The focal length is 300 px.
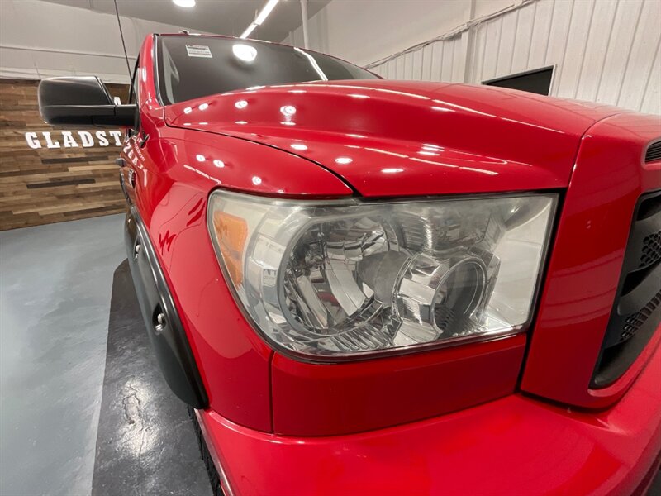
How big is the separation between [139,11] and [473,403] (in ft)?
27.2

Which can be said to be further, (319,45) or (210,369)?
(319,45)

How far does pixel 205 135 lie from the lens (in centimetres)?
63

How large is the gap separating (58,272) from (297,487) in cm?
360

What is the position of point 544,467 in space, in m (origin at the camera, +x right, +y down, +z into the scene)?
(0.28, 0.29, 0.40)

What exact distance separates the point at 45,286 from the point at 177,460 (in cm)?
245

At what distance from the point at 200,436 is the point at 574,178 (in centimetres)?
81

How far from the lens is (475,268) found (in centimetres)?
44

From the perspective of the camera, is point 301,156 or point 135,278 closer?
point 301,156

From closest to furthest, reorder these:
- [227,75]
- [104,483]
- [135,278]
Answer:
[135,278] → [104,483] → [227,75]

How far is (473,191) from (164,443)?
138 centimetres

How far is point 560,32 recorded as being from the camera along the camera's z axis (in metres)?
2.81

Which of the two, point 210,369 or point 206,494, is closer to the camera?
point 210,369

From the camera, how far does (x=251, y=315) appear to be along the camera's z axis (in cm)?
42

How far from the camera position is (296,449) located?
0.41 m

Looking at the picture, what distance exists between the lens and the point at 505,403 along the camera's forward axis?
472 millimetres

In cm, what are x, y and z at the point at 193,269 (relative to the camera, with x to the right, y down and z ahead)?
(-23, 4, 51)

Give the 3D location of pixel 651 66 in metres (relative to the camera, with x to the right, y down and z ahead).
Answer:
(2.50, -1.41, 2.36)

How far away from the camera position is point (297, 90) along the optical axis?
2.03 feet

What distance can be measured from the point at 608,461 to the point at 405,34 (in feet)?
17.5

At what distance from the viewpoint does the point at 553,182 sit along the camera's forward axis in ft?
1.34

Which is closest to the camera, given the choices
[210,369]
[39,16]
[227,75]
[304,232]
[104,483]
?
[304,232]

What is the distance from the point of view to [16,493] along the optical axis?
1.00 metres
